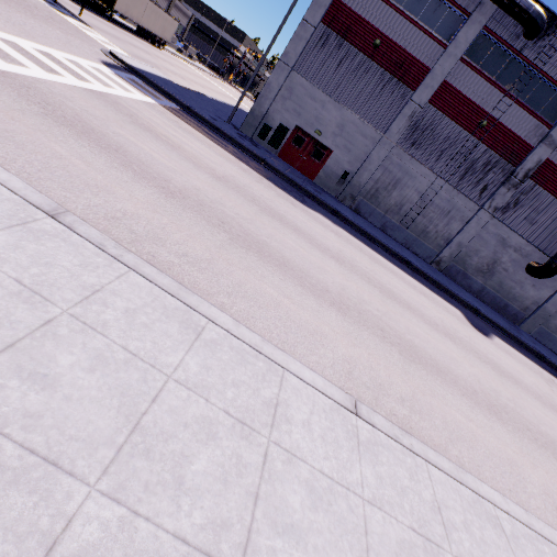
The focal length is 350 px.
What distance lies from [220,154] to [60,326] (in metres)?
12.9

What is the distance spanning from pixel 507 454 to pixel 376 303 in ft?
15.6

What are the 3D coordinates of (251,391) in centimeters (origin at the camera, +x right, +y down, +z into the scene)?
(-33, 134, 428)

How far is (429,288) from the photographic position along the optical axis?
18.3 meters

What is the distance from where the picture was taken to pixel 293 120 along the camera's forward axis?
22.4 meters

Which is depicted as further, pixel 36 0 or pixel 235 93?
pixel 235 93

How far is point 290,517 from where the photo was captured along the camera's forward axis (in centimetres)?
330

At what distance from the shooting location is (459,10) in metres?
19.0

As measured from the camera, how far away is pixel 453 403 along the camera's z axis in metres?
8.19

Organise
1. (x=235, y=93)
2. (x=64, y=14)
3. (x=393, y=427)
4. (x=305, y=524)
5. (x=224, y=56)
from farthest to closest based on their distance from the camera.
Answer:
(x=224, y=56) > (x=235, y=93) > (x=64, y=14) > (x=393, y=427) > (x=305, y=524)

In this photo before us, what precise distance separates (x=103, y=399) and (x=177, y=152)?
999 centimetres

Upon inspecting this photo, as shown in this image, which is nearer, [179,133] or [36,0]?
[179,133]

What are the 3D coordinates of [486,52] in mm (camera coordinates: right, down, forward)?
(12111, -13227, 19628)

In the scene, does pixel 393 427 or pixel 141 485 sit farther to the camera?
pixel 393 427

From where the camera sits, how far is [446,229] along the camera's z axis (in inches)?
926

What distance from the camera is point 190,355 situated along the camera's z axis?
4173 mm

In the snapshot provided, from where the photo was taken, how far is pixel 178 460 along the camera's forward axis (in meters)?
3.11

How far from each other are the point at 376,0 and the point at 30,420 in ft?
82.1

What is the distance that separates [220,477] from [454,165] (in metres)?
23.9

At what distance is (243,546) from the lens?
9.46ft

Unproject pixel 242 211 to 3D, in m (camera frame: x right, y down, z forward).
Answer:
(-1.08, -2.03, 10.45)

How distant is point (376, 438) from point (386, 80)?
21973mm

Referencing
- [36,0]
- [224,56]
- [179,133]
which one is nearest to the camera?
[179,133]
